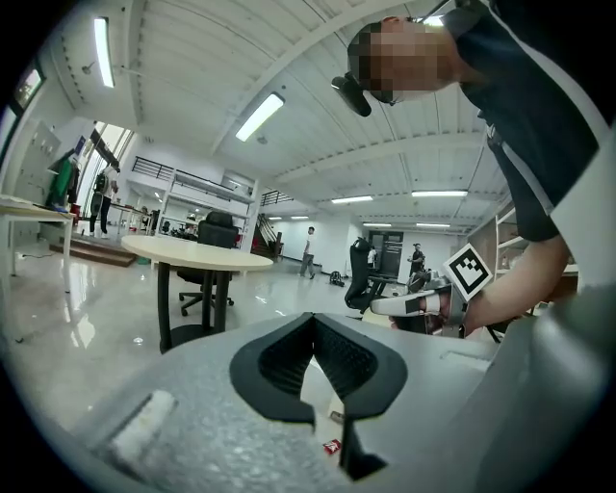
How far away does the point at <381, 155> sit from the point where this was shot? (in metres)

2.09m.

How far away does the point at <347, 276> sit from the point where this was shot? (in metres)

5.80m.

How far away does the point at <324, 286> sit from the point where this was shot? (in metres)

3.85m.

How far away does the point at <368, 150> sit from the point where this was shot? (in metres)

2.23m.

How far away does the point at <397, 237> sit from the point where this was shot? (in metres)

5.27m.

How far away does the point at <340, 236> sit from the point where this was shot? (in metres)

5.41m.

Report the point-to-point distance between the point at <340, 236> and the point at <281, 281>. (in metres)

2.90m.

